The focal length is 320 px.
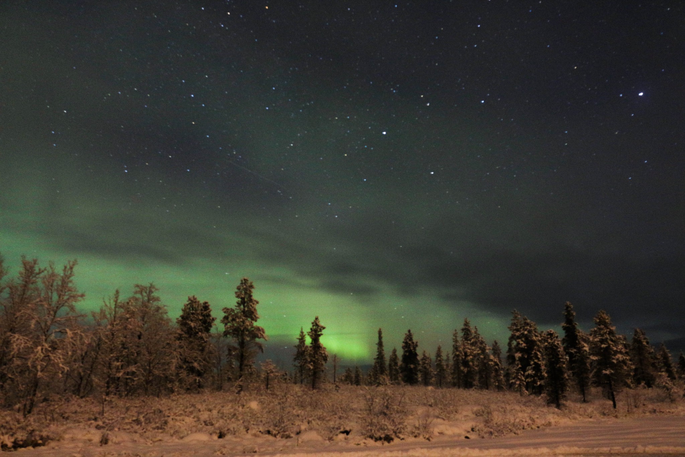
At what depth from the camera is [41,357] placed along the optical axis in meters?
19.1

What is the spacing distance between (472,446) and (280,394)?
21.4 metres

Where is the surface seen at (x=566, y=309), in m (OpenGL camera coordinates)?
(32.30, -11.63, -46.69)

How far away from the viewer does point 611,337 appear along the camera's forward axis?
38.2 m

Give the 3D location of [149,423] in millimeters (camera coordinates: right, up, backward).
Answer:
(-11635, -11766, -19531)

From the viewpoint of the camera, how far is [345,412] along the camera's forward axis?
24.1 metres

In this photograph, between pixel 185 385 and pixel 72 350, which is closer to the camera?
pixel 72 350

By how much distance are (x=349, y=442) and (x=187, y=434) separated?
9158mm

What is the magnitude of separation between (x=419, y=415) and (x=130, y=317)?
25.4 metres

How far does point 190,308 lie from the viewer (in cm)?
4044

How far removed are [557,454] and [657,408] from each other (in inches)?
1235

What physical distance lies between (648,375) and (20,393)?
82783 mm

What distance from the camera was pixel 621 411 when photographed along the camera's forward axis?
32.3m

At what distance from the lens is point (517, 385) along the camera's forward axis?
167ft

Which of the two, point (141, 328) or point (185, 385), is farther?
point (185, 385)

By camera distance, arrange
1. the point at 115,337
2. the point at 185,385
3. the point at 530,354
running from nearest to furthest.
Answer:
1. the point at 115,337
2. the point at 185,385
3. the point at 530,354

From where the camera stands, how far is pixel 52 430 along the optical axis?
55.5 ft

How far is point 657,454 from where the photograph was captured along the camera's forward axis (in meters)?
12.9

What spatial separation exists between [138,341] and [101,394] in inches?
183

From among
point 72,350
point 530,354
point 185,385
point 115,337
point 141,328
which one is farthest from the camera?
point 530,354

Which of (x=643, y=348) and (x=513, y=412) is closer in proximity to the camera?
(x=513, y=412)

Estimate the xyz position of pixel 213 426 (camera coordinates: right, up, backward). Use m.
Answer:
(-7.90, -12.14, -19.88)

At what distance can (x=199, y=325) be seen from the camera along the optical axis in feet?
131
